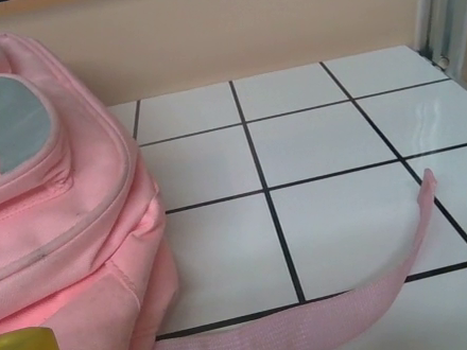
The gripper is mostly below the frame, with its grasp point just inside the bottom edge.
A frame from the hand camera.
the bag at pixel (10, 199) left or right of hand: left
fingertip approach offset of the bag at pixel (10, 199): 9.5cm
